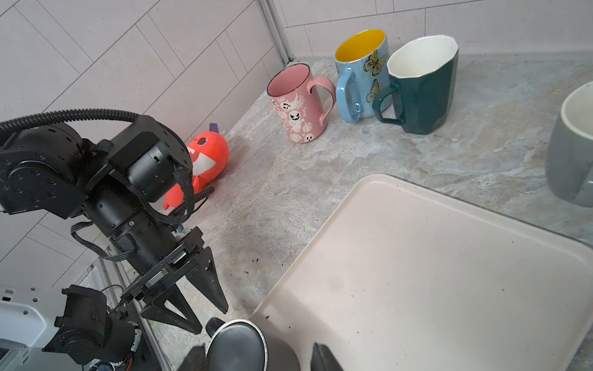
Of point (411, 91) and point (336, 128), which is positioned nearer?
point (411, 91)

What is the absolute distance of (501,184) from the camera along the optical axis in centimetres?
37.8

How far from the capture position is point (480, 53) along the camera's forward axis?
55.8 cm

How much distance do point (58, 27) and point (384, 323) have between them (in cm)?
73.9

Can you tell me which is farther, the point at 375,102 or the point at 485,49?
the point at 485,49

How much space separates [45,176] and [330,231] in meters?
0.355

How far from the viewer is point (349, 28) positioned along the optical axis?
68.4 centimetres

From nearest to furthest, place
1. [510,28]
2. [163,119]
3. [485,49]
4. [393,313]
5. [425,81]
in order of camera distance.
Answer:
[393,313]
[425,81]
[510,28]
[485,49]
[163,119]

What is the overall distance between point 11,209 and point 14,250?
0.481m

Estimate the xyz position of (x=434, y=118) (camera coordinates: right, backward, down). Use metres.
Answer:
(0.201, -0.439, -0.090)

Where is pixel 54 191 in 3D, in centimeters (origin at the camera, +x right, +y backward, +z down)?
(-22.3, -20.9, 0.4)

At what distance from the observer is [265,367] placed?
0.785ft

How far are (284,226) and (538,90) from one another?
412 mm

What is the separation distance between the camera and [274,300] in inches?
14.87

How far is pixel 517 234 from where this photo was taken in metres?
0.332

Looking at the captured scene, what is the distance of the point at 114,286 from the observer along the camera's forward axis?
0.525 meters

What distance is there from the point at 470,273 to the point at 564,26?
39.5cm

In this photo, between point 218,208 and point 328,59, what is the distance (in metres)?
0.480

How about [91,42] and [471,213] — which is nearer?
[471,213]

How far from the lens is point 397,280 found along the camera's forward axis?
0.341 m

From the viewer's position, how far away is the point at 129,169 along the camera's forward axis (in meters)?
0.257

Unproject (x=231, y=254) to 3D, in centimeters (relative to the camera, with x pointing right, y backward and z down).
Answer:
(-12.4, -46.2, 12.2)

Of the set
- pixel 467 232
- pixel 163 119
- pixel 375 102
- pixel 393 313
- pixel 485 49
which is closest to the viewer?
pixel 393 313
